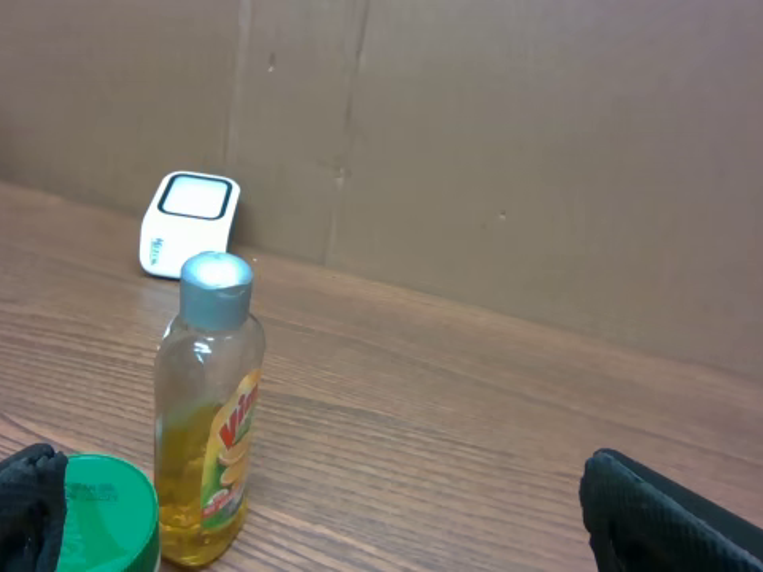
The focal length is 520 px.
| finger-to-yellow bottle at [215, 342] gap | 14 cm |
